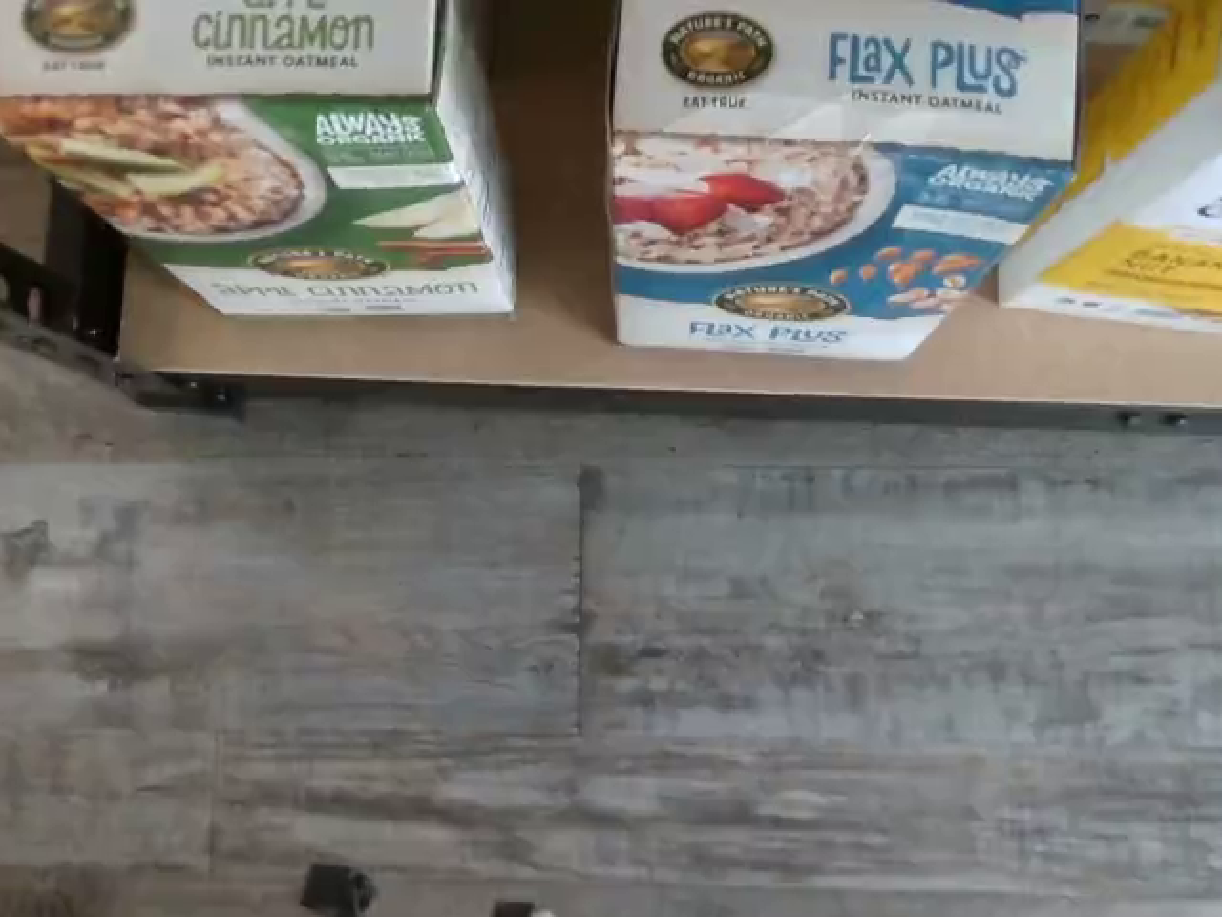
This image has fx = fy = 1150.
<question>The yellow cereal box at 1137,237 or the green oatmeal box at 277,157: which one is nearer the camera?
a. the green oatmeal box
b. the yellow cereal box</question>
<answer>a.</answer>
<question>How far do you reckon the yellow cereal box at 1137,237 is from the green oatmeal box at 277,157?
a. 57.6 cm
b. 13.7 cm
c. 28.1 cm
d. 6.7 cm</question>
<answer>c.</answer>
